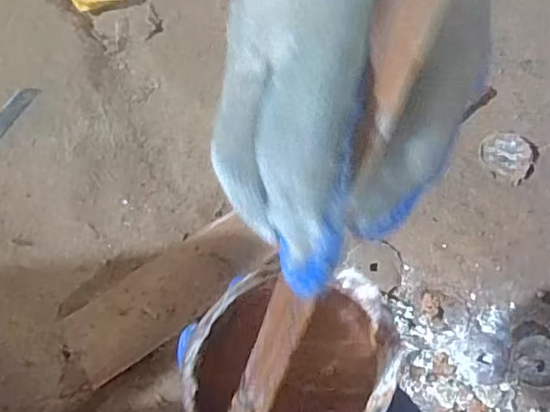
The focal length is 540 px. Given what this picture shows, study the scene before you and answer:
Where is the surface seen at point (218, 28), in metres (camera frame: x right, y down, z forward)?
(-0.067, -0.214, 0.662)

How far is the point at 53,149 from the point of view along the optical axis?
1.936ft

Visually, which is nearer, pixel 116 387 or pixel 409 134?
pixel 409 134

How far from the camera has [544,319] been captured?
0.498m

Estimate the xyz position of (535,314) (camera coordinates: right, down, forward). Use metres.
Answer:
(0.249, 0.103, 0.501)

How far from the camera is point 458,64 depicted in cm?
14.8

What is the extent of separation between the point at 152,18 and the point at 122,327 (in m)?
0.370

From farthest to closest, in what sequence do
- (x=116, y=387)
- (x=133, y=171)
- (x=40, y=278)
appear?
(x=133, y=171)
(x=40, y=278)
(x=116, y=387)

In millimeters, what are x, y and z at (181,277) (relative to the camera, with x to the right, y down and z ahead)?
(-87, 67, 524)

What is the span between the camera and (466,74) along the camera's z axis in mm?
150

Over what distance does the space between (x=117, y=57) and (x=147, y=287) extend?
0.289 metres

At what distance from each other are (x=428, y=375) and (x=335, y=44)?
0.430m

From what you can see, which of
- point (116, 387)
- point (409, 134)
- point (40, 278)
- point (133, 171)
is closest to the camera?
point (409, 134)

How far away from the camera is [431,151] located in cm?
15.0

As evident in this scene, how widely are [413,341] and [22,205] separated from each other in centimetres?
40.2

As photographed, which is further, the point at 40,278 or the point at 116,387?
the point at 40,278

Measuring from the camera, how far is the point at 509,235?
531mm

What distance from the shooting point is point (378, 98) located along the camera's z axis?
0.460 ft

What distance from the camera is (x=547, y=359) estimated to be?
48.5cm

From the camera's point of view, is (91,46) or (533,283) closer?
(533,283)

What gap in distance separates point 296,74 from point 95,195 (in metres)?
0.477

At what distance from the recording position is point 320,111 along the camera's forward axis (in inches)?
5.26

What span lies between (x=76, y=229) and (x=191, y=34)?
0.891 ft
